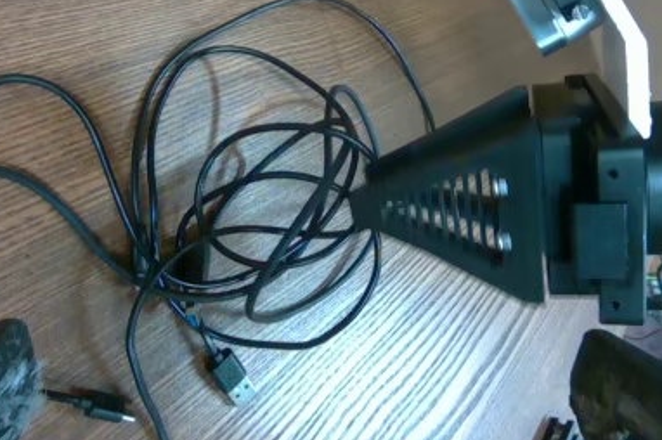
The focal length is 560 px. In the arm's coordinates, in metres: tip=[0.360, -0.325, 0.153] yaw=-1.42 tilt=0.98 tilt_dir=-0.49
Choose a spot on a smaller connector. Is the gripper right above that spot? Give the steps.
Smaller connector: pixel (227, 369)
Spot straight below the gripper: (20, 327)
Offset right in the picture ≈ 0.096 m
Offset up in the picture ≈ -0.020 m
Picture right, in the arm's axes = (cos(yaw), sin(yaw)) = (cos(-1.42), sin(-1.42)) = (0.150, -0.989)
Picture up, in the arm's axes = (-sin(yaw), cos(yaw)) = (0.989, 0.150)
Move = offset right × picture right + offset up × picture up = 0.096 × (0.150, -0.989) + (-0.020) × (0.989, 0.150) = (-0.005, -0.098) m
New position = tip + move = (0.360, -0.325) + (-0.005, -0.098) = (0.355, -0.423) m
Length of the move = √((-0.005)² + (-0.098)²) = 0.098 m
Lined up (within 0.02 m)? 0.098 ≥ 0.02, so no
